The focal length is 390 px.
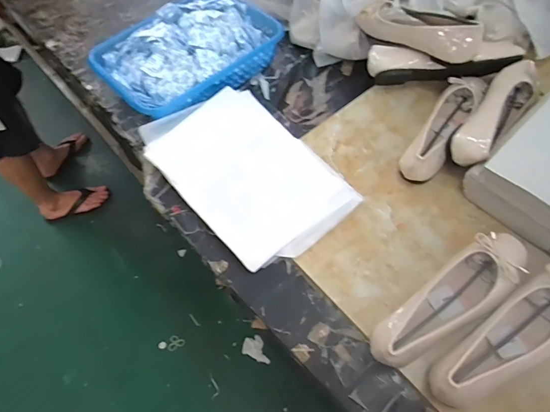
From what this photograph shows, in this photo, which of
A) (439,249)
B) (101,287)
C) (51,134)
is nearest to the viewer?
(439,249)

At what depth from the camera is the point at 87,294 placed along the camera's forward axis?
1398 mm

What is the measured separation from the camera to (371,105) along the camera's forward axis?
69.6 cm

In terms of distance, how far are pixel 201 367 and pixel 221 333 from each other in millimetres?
114

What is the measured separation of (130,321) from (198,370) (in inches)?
11.72

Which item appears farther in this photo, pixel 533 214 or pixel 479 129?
pixel 479 129

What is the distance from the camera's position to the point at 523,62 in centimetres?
58.9

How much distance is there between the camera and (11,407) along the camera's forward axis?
3.901 feet

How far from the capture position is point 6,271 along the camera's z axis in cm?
141.7

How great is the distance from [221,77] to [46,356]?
1.111 meters

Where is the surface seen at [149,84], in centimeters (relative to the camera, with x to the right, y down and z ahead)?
(-22.5, -21.8, 69.8)

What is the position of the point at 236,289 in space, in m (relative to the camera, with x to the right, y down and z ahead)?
(-0.055, 0.121, 0.560)

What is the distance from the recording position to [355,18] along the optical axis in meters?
0.720

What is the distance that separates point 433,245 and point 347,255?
0.127 metres

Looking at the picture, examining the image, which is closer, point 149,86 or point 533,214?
point 533,214

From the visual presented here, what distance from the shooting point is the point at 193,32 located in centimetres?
72.9

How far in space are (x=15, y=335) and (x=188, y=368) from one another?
62.1 cm

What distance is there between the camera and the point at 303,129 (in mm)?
695

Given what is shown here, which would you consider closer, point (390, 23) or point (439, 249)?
point (439, 249)

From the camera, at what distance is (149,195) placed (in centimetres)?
65.0

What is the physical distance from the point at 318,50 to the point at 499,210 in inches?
18.48

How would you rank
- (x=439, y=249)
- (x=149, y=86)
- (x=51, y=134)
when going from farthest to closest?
(x=51, y=134) → (x=149, y=86) → (x=439, y=249)

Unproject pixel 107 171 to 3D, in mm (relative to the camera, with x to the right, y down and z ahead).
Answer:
(-679, -140, 1586)
